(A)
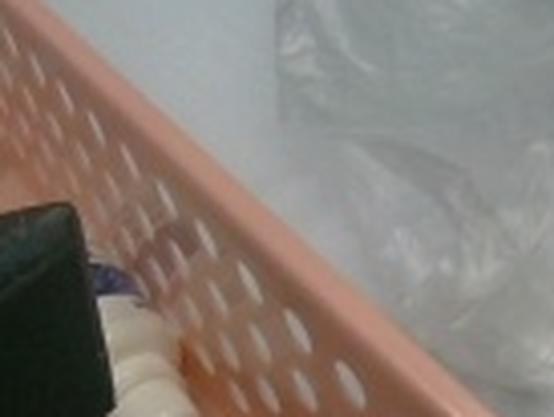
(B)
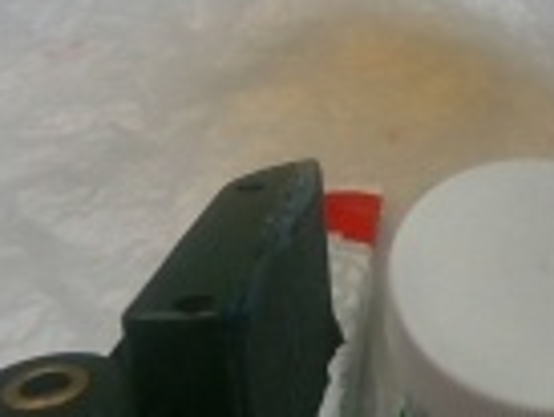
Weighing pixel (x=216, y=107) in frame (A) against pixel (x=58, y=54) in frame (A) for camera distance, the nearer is pixel (x=58, y=54) in frame (A).
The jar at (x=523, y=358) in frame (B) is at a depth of 3.9 in.
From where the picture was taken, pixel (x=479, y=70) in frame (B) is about 8.2 in away.
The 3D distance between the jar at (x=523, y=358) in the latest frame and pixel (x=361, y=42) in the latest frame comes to 5.2 in.
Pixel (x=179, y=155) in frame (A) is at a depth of 6.7 in.
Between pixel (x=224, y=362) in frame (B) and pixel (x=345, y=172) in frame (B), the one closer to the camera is pixel (x=224, y=362) in frame (B).
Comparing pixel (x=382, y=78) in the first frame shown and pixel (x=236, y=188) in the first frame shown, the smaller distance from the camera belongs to pixel (x=236, y=188) in the first frame shown.
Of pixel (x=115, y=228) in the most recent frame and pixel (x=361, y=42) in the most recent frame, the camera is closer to pixel (x=115, y=228) in the most recent frame.
